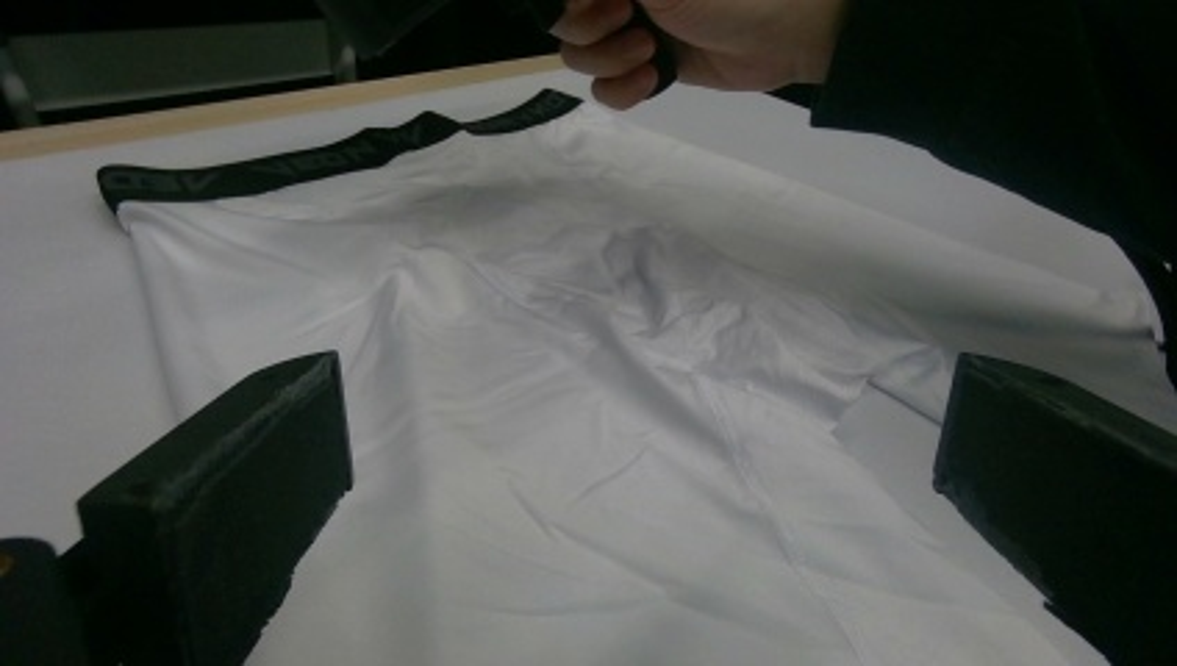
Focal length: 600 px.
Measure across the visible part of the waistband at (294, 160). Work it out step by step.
Real size ≈ 31.2 cm
Endpoints: (103, 194), (570, 112)
Size in pixels = √((570 − 103)² + (194 − 112)²) = 474 px
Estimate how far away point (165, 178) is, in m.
0.297
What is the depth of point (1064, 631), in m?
0.179
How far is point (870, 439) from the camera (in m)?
0.232
